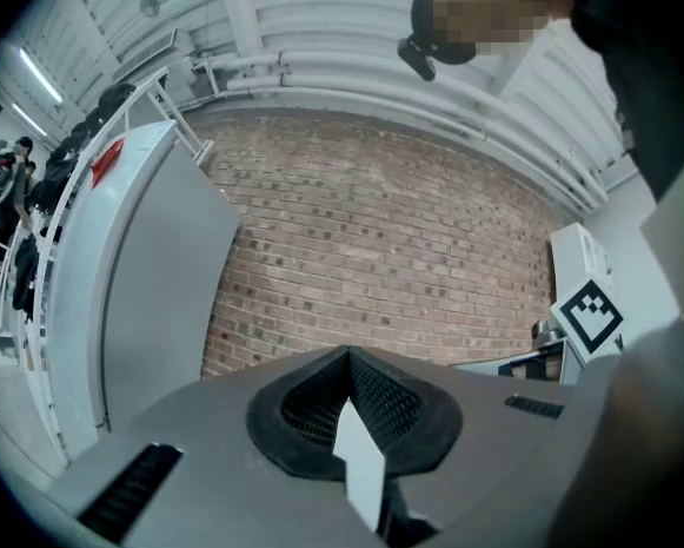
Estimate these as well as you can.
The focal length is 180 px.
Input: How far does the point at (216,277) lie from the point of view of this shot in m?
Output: 0.684
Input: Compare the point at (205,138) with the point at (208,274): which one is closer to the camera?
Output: point at (208,274)
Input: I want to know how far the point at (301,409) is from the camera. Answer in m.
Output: 0.069
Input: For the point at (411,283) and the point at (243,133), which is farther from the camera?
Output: point at (243,133)
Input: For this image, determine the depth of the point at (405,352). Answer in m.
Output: 0.761
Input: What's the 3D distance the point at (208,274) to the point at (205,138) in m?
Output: 1.204
